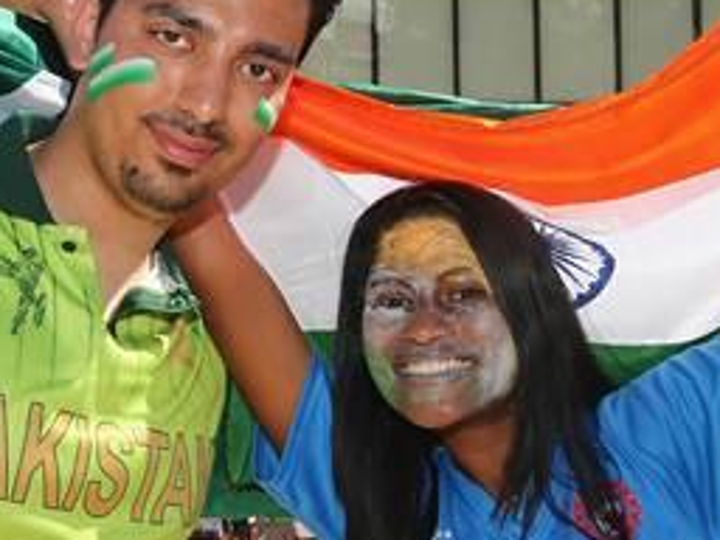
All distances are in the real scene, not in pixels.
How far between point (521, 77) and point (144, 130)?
25890 millimetres

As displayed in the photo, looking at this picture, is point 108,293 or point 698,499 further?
point 698,499

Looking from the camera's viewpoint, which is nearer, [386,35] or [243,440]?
[243,440]

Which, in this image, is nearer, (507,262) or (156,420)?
(156,420)

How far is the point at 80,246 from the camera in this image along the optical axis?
2.23 metres

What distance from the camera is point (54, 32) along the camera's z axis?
3228 mm

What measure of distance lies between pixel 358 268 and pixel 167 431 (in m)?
0.64

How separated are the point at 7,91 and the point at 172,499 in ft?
4.06

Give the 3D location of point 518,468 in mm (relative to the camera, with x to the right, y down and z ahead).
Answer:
(241, 302, 2671)

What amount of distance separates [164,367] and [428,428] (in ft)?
1.81

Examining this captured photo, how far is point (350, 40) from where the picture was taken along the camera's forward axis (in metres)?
27.4

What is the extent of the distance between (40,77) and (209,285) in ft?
2.76

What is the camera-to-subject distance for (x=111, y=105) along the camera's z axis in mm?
2220

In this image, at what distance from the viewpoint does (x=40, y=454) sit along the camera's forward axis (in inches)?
82.4

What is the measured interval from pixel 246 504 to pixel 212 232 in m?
0.73

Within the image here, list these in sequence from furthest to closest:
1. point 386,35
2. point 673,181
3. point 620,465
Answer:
point 386,35 > point 673,181 > point 620,465

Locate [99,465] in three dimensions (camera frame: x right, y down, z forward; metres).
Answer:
(-0.33, 0.25, 2.15)

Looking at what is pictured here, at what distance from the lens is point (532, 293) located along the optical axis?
2.76 m

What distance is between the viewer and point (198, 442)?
7.73 ft

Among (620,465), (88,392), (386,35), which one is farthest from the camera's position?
(386,35)

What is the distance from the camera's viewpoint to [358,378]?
279cm

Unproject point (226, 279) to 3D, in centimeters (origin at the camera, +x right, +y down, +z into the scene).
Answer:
(-21, 2, 268)

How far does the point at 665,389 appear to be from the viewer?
2778 mm
